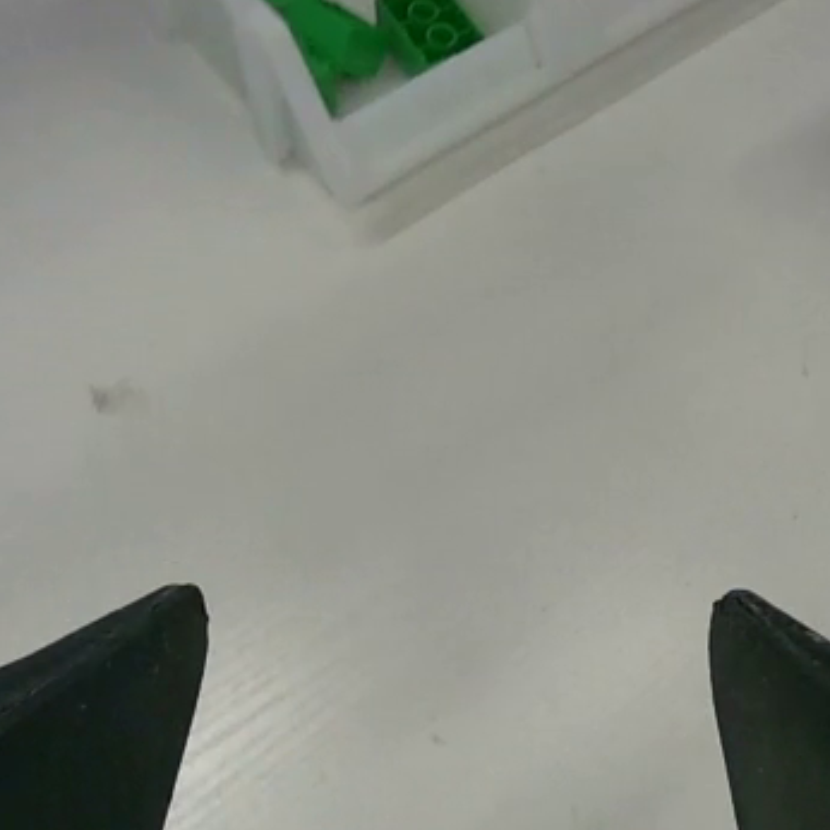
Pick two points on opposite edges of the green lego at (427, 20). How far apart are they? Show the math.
True span ≈ 3.5 cm
Opposite edges: (386, 42), (456, 5)
Apparent span = sqrt((456 - 386)^2 + (42 - 5)^2) = 79 px
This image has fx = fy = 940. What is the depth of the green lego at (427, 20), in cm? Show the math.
Depth = focal length * true span / apparent span = 940 * 3.5 / 79 = 41.6 cm
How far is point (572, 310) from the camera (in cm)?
37.7
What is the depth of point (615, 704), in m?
0.320
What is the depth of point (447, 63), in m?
0.362
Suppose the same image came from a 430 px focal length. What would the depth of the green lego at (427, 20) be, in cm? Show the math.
Depth = focal length * true span / apparent span = 430 * 3.5 / 79 = 19.1 cm
